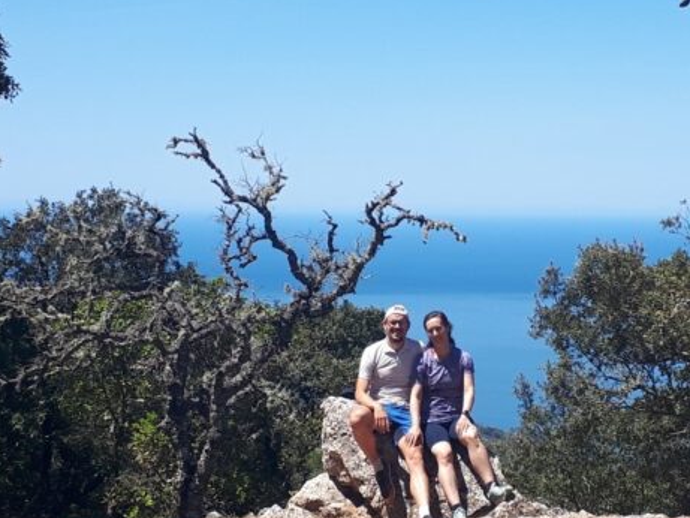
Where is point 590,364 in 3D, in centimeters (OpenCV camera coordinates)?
(410, 176, 1820)

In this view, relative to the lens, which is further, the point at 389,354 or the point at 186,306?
the point at 186,306

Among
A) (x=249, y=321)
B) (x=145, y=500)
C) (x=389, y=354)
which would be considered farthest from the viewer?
(x=145, y=500)

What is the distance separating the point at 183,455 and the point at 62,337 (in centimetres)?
271

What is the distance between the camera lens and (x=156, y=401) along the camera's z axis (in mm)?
22796

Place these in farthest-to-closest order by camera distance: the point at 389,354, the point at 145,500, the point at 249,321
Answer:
the point at 145,500
the point at 249,321
the point at 389,354

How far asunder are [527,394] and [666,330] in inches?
217

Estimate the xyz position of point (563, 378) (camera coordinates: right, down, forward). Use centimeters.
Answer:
(370, 201, 1849)

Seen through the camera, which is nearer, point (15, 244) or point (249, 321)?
point (249, 321)

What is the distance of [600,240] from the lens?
739 inches

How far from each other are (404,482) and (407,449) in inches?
46.2

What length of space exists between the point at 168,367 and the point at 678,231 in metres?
8.23

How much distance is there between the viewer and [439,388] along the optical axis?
32.9 feet

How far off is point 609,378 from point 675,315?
2620mm

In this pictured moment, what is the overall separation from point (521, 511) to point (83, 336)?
29.4 feet

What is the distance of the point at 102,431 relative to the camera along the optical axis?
2304 cm

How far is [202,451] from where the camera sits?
54.7ft

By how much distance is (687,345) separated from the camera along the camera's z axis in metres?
15.7

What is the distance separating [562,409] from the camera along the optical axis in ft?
61.4

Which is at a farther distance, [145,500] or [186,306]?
[145,500]

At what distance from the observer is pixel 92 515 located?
22.9m

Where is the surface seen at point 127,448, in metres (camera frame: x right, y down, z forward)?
(-4.38, 3.88, 23.22)

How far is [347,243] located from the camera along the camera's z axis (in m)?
17.1
